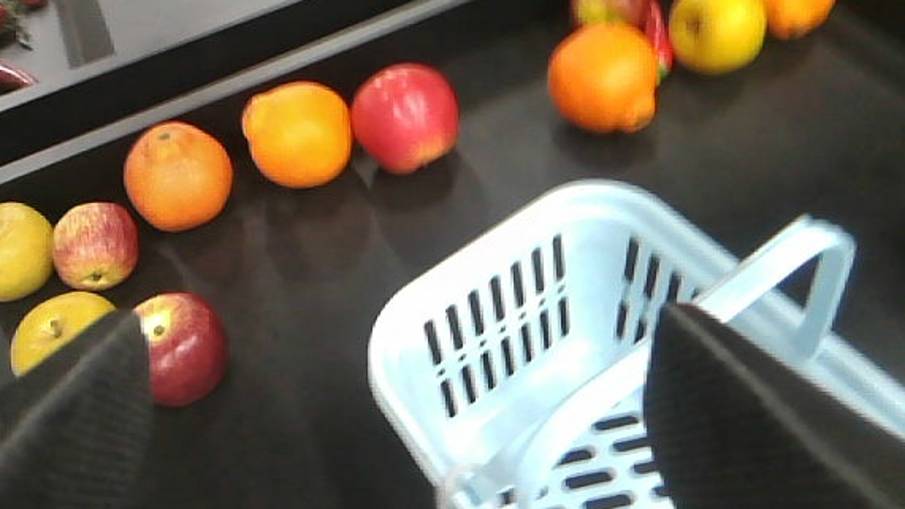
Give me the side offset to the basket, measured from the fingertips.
Right by 3.1 inches.
